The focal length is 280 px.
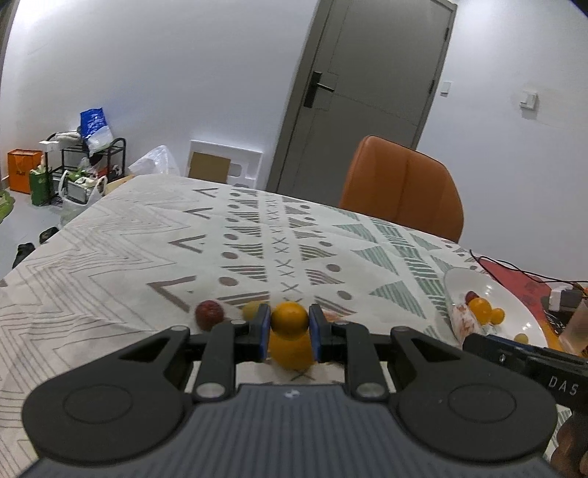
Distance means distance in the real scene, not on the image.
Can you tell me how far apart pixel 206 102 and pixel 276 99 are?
0.42m

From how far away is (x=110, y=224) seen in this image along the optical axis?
0.29m

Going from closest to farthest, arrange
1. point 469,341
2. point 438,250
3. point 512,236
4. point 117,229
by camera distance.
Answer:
point 469,341, point 117,229, point 438,250, point 512,236

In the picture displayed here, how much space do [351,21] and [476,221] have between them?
1339 mm

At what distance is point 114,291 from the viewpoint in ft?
0.67

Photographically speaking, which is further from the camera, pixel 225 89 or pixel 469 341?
pixel 225 89

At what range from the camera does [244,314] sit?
0.22m

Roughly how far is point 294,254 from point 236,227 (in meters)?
0.09

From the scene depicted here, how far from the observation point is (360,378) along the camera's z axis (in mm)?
65

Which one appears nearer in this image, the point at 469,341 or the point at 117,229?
the point at 469,341

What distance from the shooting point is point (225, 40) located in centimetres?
123.5

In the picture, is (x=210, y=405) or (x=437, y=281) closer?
(x=210, y=405)

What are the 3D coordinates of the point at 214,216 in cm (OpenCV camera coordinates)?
(-10.9, -4.2, 37.6)

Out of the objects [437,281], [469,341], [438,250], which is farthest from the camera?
[438,250]

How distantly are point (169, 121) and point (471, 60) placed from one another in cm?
187.2

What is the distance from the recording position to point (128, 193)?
1.199 feet

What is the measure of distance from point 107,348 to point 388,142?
844mm

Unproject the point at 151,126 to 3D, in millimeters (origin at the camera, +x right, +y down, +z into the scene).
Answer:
(-891, -757, 1454)

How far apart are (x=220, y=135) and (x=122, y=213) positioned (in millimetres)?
1391

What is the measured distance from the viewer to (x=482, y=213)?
40.38 inches

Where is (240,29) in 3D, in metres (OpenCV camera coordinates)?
(-0.298, -1.263, 1.207)

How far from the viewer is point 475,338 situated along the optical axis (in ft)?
0.51

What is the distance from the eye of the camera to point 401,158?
77.6 centimetres
